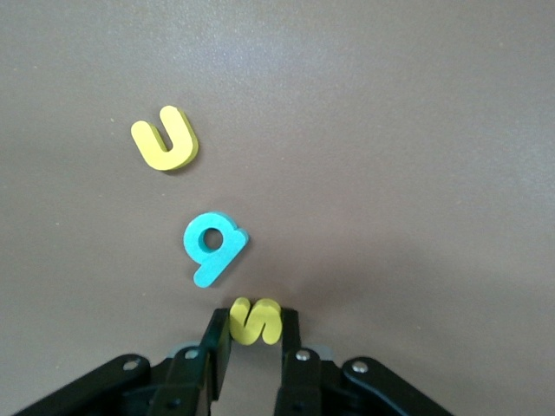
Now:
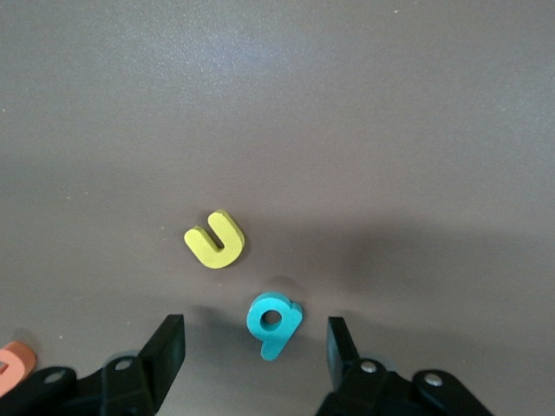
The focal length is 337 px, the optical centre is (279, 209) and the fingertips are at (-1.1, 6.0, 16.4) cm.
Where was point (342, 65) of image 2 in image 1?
out of view
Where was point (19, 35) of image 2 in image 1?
out of view
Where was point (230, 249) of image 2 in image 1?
[178, 151]
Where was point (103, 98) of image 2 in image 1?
out of view
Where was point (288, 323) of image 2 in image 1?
[229, 247]
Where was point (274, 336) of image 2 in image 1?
[211, 259]
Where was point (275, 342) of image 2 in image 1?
[211, 267]
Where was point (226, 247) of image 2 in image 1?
[175, 148]
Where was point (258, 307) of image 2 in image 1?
[199, 222]
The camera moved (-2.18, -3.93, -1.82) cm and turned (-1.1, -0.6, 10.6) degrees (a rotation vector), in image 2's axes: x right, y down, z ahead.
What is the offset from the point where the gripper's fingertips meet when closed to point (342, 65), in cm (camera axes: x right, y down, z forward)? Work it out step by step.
Same point in image 1: out of view, so can't triangulate
Depth ≈ 15.2 cm
Right of the camera = (x - centre x) × depth / focal length = (342 - 279) × 15.2 / 337 = 2.8 cm
Down from the camera = (y - centre y) × depth / focal length = (65 - 209) × 15.2 / 337 = -6.5 cm
From the fingertips = (right, down, depth) - fingertips = (2.8, -6.5, 15.2) - (-1.1, 6.0, 16.4) = (3.9, -12.5, -1.2) cm
Would the fingertips close on that exact spot? no
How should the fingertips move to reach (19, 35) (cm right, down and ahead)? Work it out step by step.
Same point in image 1: out of view, so can't triangulate
Depth ≈ 15.7 cm
Right of the camera = (x - centre x) × depth / focal length = (19 - 279) × 15.7 / 337 = -12.1 cm
Down from the camera = (y - centre y) × depth / focal length = (35 - 209) × 15.7 / 337 = -8.1 cm
From the fingertips = (right, down, depth) - fingertips = (-12.1, -8.1, 15.7) - (-1.1, 6.0, 16.4) = (-11.0, -14.1, -0.7) cm
Would the fingertips close on that exact spot? no
